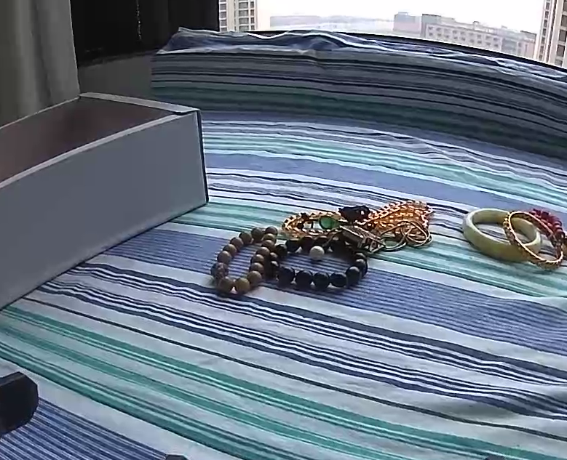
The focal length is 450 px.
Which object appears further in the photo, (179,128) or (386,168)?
(386,168)

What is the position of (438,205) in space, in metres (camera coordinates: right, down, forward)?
(0.152, -0.029, 0.430)

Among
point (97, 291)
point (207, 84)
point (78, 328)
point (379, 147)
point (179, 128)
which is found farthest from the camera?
point (207, 84)

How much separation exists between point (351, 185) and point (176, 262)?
207 mm

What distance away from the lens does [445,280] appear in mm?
323

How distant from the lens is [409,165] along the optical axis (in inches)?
20.79

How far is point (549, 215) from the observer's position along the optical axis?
40.9 cm

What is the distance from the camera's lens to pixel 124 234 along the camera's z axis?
1.291 feet

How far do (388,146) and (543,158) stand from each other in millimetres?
239

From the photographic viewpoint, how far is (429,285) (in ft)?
1.041

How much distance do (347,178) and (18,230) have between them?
33.4cm

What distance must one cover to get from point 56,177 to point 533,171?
1.799ft

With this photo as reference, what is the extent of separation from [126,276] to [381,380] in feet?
0.717

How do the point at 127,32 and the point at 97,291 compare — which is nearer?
the point at 97,291

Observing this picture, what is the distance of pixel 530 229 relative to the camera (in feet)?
1.231

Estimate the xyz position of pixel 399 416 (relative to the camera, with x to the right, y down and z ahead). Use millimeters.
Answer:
(61, 98, 216)

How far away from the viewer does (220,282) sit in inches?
12.67

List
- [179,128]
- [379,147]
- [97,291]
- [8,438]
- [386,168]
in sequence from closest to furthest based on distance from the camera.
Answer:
[8,438], [97,291], [179,128], [386,168], [379,147]

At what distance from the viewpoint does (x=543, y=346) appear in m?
0.252

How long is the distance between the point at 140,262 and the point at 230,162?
8.82 inches

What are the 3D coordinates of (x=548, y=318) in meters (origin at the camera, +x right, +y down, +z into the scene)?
(0.190, 0.056, 0.278)

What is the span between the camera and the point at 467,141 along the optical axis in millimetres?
619

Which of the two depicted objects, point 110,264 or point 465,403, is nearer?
point 465,403
